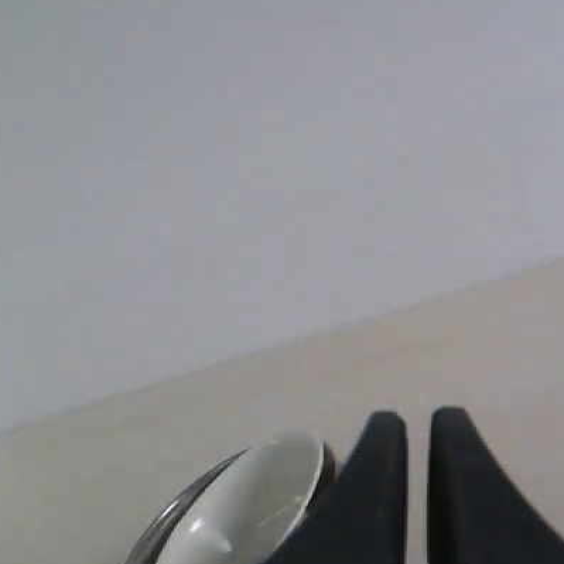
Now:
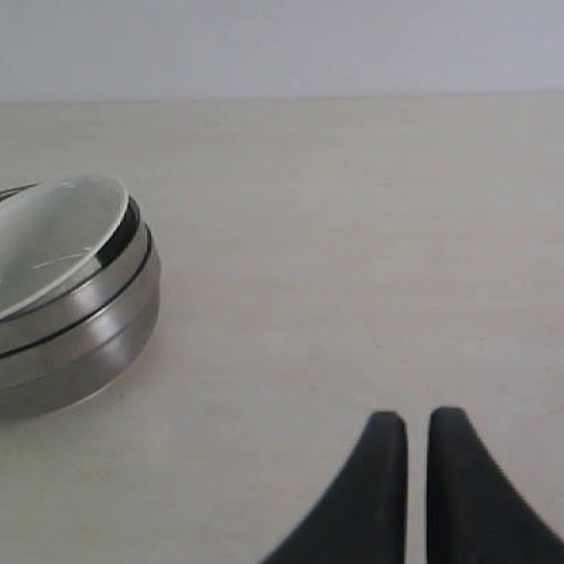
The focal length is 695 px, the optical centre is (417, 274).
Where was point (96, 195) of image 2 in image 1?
[296, 446]
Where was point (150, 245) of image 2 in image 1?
hidden
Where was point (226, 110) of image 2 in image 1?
[387, 328]
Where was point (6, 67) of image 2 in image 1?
[206, 341]
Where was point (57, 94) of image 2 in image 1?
[248, 352]
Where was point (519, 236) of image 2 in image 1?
out of view
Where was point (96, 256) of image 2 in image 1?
[305, 511]
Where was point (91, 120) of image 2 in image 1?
[279, 368]
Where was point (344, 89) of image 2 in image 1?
[484, 280]
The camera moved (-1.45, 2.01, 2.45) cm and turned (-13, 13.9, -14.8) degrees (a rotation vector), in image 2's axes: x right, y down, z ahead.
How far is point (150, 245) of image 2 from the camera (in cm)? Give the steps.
Same point in image 1: hidden, so can't triangulate
Depth ≈ 38.2 cm
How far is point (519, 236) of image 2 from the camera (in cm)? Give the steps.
Same point in image 1: out of view, so can't triangulate
Depth ≈ 46.7 cm
